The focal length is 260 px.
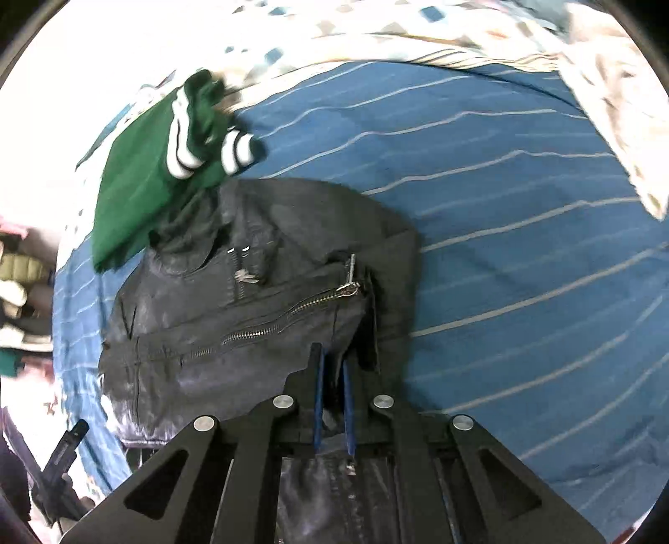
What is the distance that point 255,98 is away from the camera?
26.9 centimetres

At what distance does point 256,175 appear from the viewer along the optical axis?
234 mm

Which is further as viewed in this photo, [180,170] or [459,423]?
[180,170]

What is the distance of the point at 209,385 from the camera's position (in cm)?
19.1

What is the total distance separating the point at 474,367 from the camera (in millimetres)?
150

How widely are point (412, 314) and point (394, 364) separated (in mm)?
35

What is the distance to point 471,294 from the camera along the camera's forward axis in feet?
0.52

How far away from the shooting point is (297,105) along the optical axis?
0.24 metres

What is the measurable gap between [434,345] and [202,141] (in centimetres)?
28.8

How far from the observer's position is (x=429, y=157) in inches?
7.51

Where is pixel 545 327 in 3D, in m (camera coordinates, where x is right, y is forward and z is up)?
(0.146, 0.139, -0.032)

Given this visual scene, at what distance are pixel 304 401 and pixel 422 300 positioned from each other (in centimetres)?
11.7

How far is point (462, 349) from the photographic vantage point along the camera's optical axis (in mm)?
155

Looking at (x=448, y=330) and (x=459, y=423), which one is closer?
(x=459, y=423)

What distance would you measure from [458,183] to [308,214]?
124 millimetres

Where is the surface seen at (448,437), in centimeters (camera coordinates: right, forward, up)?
(3.2, 6.1, -4.6)

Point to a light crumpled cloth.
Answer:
(619, 121)

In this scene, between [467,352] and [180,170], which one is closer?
[467,352]
